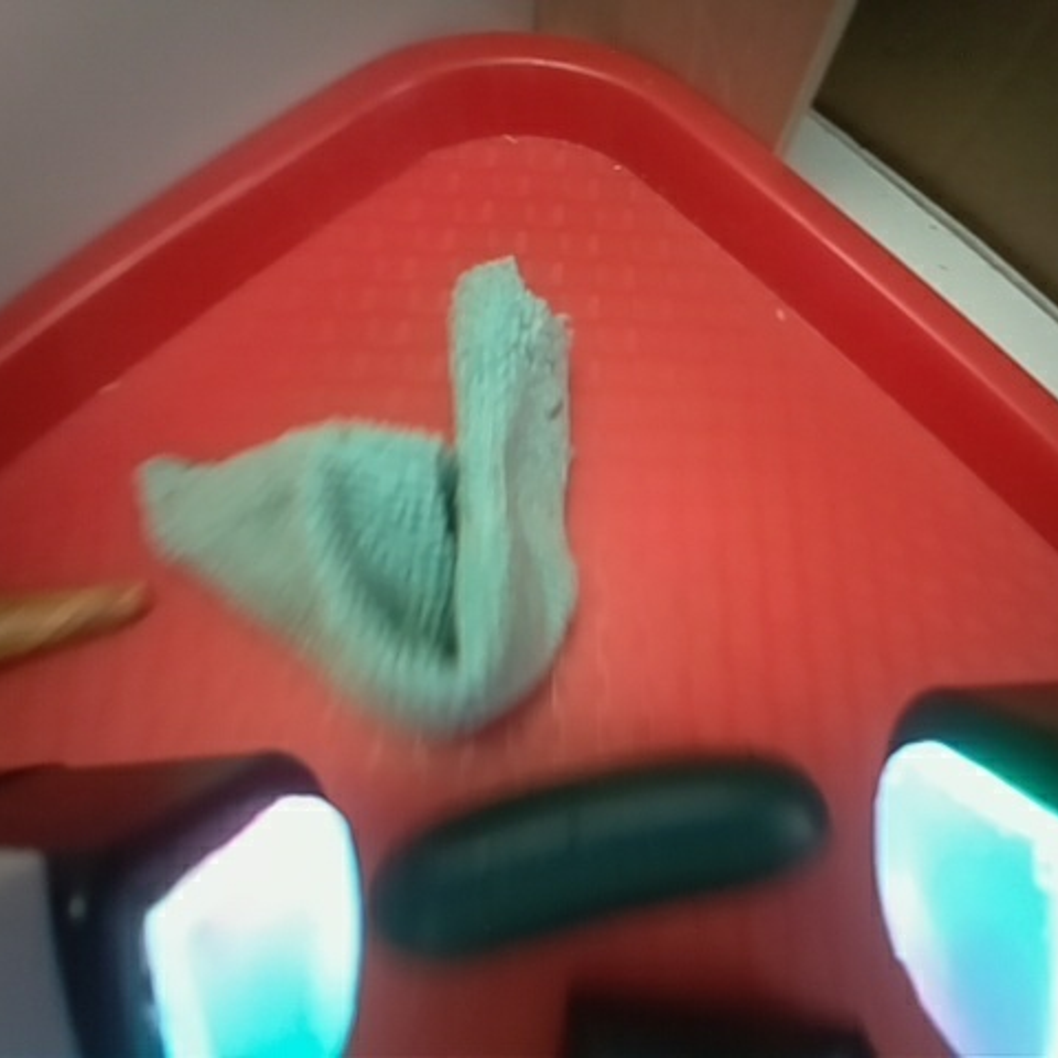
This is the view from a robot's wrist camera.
> Tell me the width of the dark teal capsule in the real world. Use millimeters. Roughly is fine.
21 mm.
> What is the longest measurement of the dark teal capsule (millimeters)? Roughly is fine.
71 mm.
> How much is the distance from the blue cloth at (428, 554) to the dark teal capsule at (598, 851) (millimeters)? Roughly is fine.
52 mm.
